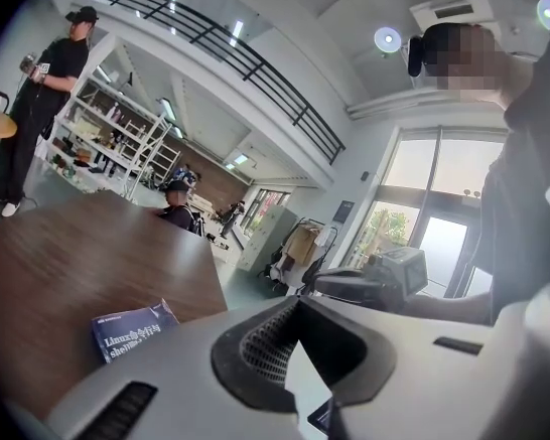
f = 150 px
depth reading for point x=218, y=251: 3.9 m
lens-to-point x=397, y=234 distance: 2.0 m
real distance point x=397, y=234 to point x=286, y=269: 2.1 m
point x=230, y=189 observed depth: 6.4 m
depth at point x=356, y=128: 3.4 m
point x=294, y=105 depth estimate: 2.7 m
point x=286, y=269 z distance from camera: 2.9 m
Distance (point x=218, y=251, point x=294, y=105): 3.9 m
